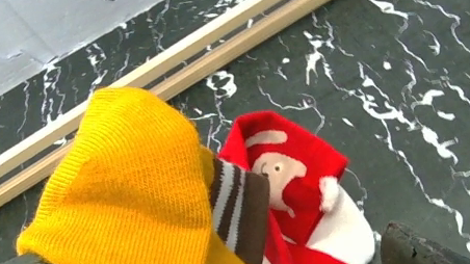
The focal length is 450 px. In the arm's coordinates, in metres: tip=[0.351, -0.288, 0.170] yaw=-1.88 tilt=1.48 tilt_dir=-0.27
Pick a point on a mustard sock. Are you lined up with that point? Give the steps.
Mustard sock: pixel (122, 233)
Going straight down, the gripper lands at: (245, 229)
Gap right in the picture ≈ -0.012 m
Gap up in the picture ≈ -0.023 m
Picture right, in the arm's axes = (cos(yaw), sin(yaw)) = (cos(-1.88), sin(-1.88)) = (-0.304, -0.953)
Picture up, in the arm's axes = (-sin(yaw), cos(yaw)) = (0.953, -0.304)
Move = gap right * picture right + gap up * picture up = -0.012 * (-0.304, -0.953) + (-0.023) * (0.953, -0.304) = (-0.018, 0.018) m
Goal = tip + move = (0.351, -0.288) + (-0.018, 0.018) = (0.333, -0.270) m
Length of the move = sqrt((-0.018)^2 + 0.018^2) = 0.025 m
Lined up (within 0.02 m)? 0.025 >= 0.02, so no
